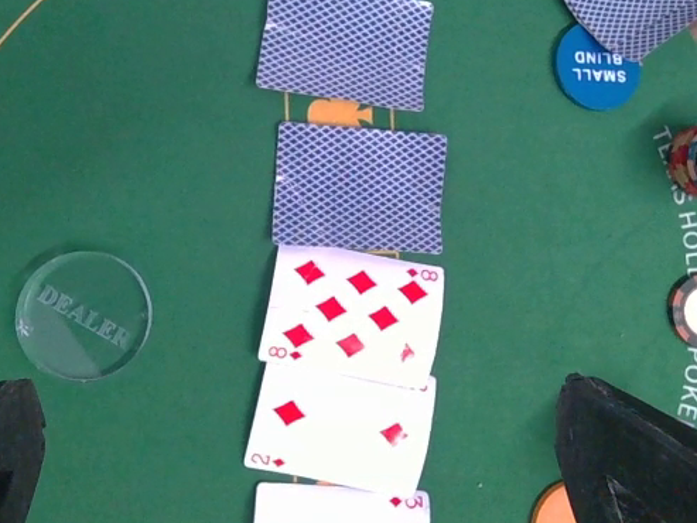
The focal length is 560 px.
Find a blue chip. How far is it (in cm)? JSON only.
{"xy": [598, 78], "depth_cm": 29.5}
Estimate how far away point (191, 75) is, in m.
0.28
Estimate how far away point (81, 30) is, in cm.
27.3
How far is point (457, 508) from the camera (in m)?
0.27
